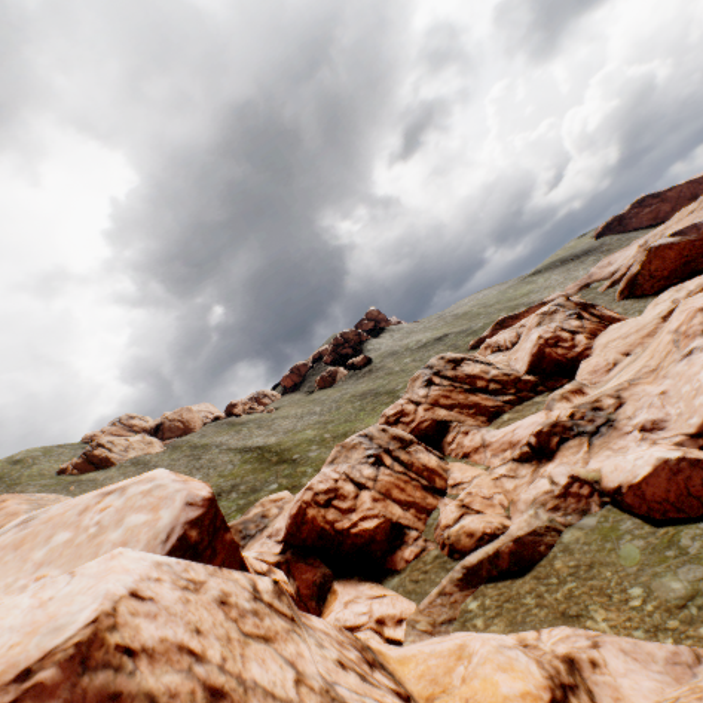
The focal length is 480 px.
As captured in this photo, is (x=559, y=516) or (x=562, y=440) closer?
(x=559, y=516)

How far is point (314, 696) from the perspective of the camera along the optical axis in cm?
828

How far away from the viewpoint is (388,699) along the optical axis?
996cm

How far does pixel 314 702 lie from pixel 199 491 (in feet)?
26.4

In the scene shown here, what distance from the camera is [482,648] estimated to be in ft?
44.8

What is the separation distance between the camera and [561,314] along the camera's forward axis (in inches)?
2130

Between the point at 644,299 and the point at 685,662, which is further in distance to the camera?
the point at 644,299

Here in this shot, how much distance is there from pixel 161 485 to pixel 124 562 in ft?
21.2

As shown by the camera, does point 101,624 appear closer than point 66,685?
No

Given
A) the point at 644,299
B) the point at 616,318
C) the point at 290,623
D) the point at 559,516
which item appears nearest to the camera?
the point at 290,623

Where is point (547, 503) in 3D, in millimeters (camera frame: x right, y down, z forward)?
(11651, 9110, 28232)

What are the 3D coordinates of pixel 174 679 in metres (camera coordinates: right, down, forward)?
(-2.66, 4.95, 6.95)

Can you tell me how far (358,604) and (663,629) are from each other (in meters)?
14.8

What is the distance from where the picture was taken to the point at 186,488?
14.7m

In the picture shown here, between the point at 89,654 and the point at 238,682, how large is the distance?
2376 mm

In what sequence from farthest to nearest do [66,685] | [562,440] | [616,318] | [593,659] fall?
1. [616,318]
2. [562,440]
3. [593,659]
4. [66,685]

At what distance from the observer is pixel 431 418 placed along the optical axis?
1833 inches

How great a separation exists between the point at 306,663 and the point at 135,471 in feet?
245

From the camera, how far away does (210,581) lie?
977 centimetres

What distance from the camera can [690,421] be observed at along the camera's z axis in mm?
26227

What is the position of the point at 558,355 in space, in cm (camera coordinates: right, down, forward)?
(2105, 63, 4892)

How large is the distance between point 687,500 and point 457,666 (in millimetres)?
16750

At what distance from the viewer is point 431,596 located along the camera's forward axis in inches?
996
